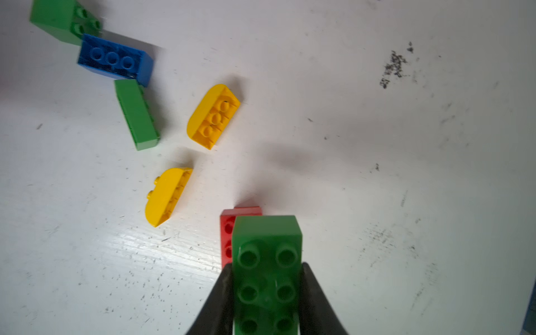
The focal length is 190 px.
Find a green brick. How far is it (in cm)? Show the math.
Pixel: (267, 237)
Edges: (233, 275), (299, 275)
Apparent span = 299 - 233 = 66 px
Actual span ≈ 2.9 cm
Distance from the camera = focal length · actual span / apparent span = 190 · 2.9 / 66 = 8.3 cm
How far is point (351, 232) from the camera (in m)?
0.24
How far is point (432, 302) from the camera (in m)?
0.25
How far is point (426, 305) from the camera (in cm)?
25.3
